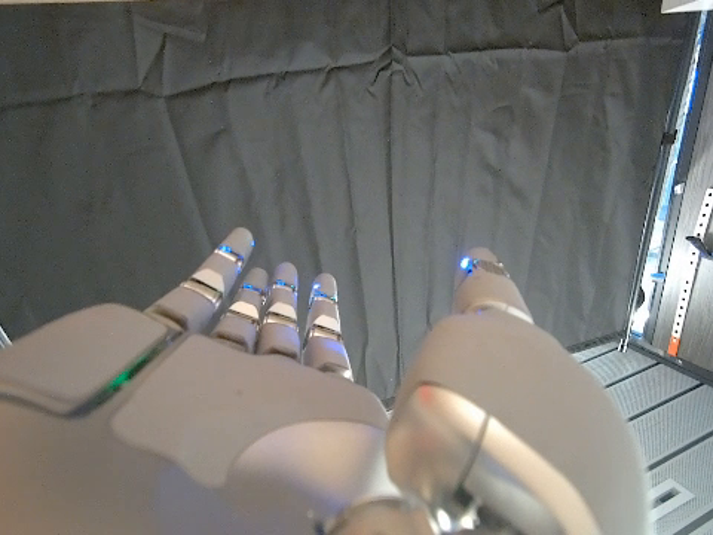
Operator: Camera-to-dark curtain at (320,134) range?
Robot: 23.9 inches
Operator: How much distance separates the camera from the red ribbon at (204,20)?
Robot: No red ribbon in view, so I can't say.
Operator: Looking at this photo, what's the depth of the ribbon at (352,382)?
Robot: I'd need a view that shows the ribbon, and this one doesn't.
